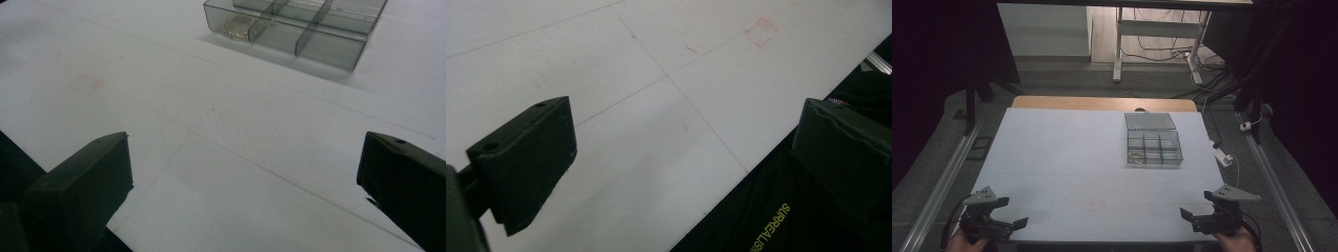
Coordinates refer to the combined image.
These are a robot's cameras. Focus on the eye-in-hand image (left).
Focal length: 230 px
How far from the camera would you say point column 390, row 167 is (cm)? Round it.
~7 cm
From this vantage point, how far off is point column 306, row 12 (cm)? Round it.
~30 cm
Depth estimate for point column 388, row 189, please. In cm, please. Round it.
~8 cm
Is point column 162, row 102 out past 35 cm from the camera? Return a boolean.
False
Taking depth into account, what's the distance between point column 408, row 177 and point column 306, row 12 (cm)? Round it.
~29 cm
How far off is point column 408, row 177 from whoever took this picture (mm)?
~68 mm
